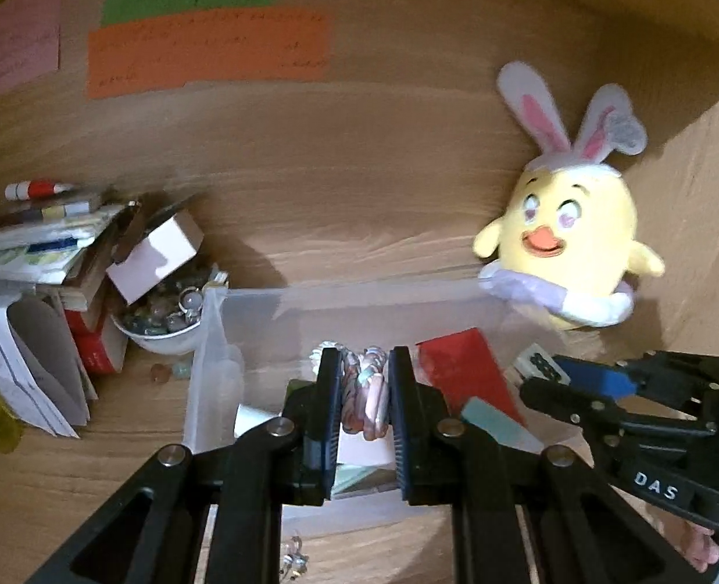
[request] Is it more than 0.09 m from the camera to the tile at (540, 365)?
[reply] yep
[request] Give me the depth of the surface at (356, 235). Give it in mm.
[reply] 362 mm
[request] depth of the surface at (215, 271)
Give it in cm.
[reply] 29 cm
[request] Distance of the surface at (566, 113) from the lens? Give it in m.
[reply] 0.33 m
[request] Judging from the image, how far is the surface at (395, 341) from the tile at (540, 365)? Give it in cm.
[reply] 15 cm
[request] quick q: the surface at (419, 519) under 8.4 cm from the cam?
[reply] nope
